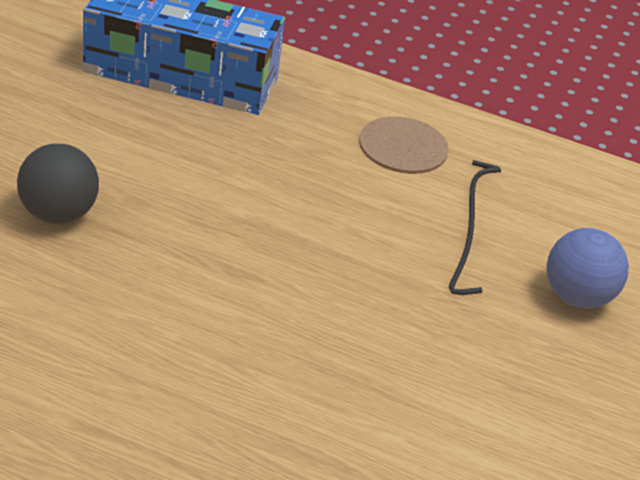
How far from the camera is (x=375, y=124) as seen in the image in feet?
3.919

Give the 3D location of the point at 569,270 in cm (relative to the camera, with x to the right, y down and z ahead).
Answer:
(20.1, 2.5, 99.8)

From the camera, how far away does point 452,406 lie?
934mm

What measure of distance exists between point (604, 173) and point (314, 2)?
1.646 metres

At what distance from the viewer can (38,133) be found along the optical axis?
112.4 cm

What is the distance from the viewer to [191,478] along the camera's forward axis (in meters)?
0.852

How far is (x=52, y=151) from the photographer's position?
39.35 inches

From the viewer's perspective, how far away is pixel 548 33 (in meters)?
2.767

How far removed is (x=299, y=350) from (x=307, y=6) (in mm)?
1865

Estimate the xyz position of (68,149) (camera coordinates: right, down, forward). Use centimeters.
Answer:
(-20.5, -7.4, 100.6)

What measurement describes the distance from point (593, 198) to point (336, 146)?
0.805ft

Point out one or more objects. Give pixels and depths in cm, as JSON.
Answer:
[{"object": "box", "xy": [186, 48], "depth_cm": 116.0}]

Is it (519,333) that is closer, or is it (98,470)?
(98,470)

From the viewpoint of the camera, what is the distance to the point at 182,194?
3.556ft

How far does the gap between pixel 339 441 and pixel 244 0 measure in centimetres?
194.4

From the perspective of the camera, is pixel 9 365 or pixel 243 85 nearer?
pixel 9 365

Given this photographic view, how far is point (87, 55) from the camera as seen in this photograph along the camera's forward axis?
3.911ft

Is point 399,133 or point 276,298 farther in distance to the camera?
point 399,133
